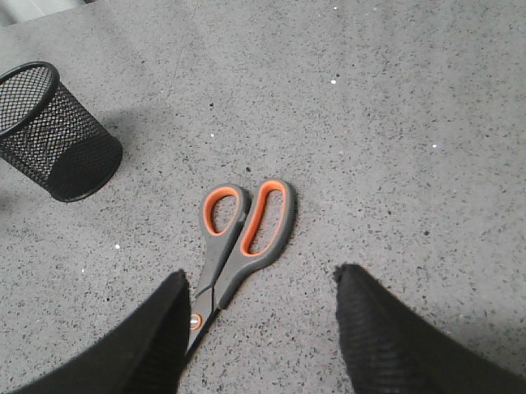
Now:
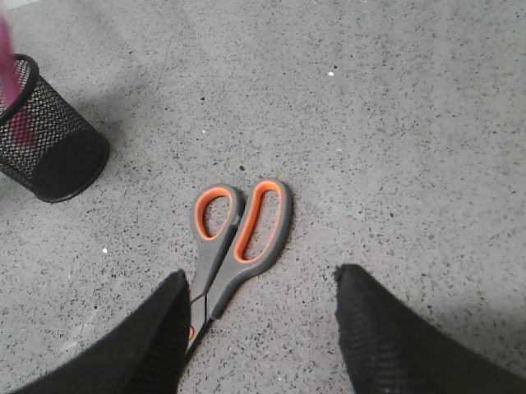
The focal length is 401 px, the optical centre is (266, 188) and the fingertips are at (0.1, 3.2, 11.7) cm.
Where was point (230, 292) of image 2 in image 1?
[236, 284]
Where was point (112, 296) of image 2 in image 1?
[124, 289]
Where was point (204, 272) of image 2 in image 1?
[211, 266]
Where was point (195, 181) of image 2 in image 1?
[203, 182]
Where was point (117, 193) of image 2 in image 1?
[129, 193]
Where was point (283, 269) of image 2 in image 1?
[286, 263]
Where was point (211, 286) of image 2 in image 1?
[218, 278]
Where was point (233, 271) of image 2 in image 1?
[239, 264]
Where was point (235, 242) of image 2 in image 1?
[241, 238]
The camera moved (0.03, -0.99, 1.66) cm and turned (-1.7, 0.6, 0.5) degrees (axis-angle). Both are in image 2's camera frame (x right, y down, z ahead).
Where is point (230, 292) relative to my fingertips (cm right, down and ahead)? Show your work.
Same point in image 1: (236, 284)
Lens distortion: small
Corrected for the turn = (236, 284) rotated by (1.7, -0.6, -0.5) degrees = (233, 272)
Disparity in y = 272 - 292 = -20 px
Pixels from centre = 272 - 188 = 84 px
Depth = (focal length × move down - pixels from centre × move ahead) / disparity = (401 × (-0.99) - 84 × 1.66) / (-20) = (-396.99 - 139.44) / (-20) = -536.43 / (-20) = 26.8 cm
Right of the camera = (x - centre x) × depth / focal length = (230 - 266) × 26.8 / 401 = -2.4 cm
Down from the camera = (y - centre y) × depth / focal length = (292 - 188) × 26.8 / 401 = 7.0 cm
Offset = (right, down, depth) - fingertips = (-2.4, 7.0, 26.8) - (0.1, 3.2, 11.7) = (-2.5, 3.8, 15.1) cm
Between the fingers? no
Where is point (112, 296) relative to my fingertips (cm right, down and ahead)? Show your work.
Same point in image 1: (124, 289)
Lens distortion: small
Corrected for the turn = (124, 289) rotated by (1.7, -0.6, -0.5) degrees = (121, 278)
Disparity in y = 278 - 296 = -18 px
Pixels from centre = 278 - 188 = 90 px
Depth = (focal length × move down - pixels from centre × move ahead) / disparity = (401 × (-0.99) - 90 × 1.66) / (-18) = (-396.99 - 149.4) / (-18) = -546.39 / (-18) = 30.4 cm
Right of the camera = (x - centre x) × depth / focal length = (112 - 266) × 30.4 / 401 = -11.7 cm
Down from the camera = (y - centre y) × depth / focal length = (296 - 188) × 30.4 / 401 = 8.2 cm
Offset = (right, down, depth) - fingertips = (-11.7, 8.2, 30.4) - (0.1, 3.2, 11.7) = (-11.8, 5.0, 18.7) cm
Between the fingers? no
